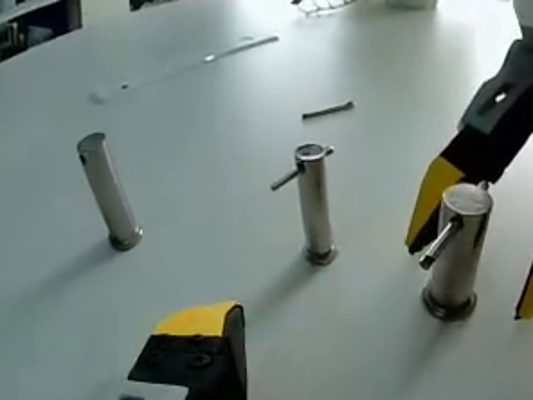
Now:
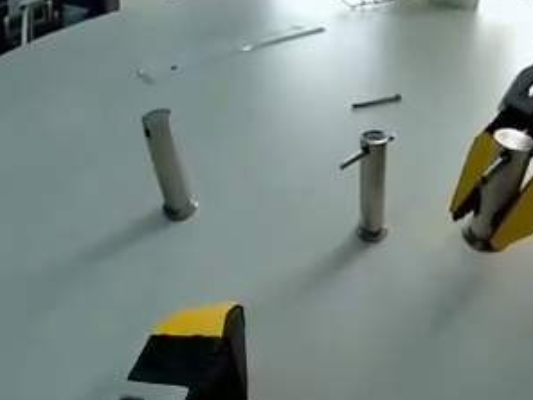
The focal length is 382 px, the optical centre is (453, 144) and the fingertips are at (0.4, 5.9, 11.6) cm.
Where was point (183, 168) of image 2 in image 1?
[123, 195]
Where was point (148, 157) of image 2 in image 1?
[87, 185]
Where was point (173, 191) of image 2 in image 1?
[116, 220]
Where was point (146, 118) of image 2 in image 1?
[82, 143]
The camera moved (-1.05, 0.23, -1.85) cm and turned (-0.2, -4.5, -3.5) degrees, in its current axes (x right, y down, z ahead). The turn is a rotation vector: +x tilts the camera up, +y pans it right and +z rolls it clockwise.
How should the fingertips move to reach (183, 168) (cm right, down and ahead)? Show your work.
Match in image 1: (123, 195)
Lens distortion: too large to triangulate
Depth by eye ≈ 18.1 cm
Right of the camera ≈ -15.8 cm
Down from the camera ≈ 1.4 cm
From the fingertips = (right, down, depth) - fingertips = (-15.8, 1.4, 18.1) - (0.4, 5.9, 11.6) = (-16.2, -4.5, 6.5) cm
Between the fingers? no
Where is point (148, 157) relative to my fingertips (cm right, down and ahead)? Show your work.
Match in image 1: (87, 185)
Lens distortion: too large to triangulate
Depth by eye ≈ 22.2 cm
Right of the camera ≈ -23.3 cm
Down from the camera ≈ 1.0 cm
From the fingertips = (right, down, depth) - fingertips = (-23.3, 1.0, 22.2) - (0.4, 5.9, 11.6) = (-23.7, -4.9, 10.6) cm
Between the fingers? no
